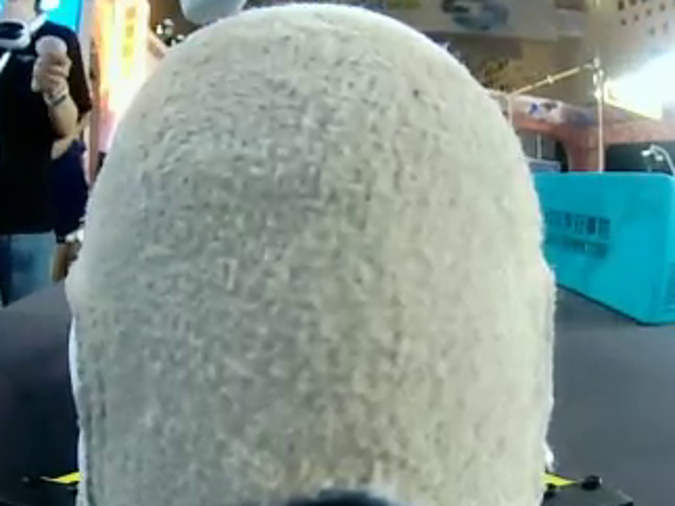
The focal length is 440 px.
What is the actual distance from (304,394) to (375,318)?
0.01 metres

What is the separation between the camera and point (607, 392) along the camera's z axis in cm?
21.8

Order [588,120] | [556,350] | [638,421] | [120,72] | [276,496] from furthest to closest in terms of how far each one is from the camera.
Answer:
[588,120] > [120,72] > [556,350] > [638,421] > [276,496]

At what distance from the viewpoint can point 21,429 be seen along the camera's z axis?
0.16 m

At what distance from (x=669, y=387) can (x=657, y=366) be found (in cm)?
3.8

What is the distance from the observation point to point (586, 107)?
16.865 ft

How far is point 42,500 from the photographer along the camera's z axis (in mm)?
59

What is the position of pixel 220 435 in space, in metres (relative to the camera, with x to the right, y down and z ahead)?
(-0.012, 0.019, 0.042)

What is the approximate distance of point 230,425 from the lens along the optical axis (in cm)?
4.2

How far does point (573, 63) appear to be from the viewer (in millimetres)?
5163

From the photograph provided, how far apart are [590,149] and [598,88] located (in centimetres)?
87.0

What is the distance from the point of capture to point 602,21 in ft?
15.39

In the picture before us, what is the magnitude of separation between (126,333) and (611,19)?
679.2 centimetres

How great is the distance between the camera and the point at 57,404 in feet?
0.62

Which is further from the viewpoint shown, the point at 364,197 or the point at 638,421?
the point at 638,421

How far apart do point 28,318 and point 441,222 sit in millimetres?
419

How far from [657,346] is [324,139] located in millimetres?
367

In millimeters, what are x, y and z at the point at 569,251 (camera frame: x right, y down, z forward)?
(279, -7, 478)

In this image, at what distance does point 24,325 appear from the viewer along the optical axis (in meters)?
0.32

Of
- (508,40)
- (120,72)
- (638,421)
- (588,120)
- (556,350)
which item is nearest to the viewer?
(638,421)

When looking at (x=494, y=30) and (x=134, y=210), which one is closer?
(x=134, y=210)

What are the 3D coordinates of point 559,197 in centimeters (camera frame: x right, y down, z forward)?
(27.9, -7.5, 50.3)

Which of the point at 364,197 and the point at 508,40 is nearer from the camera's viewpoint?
the point at 364,197
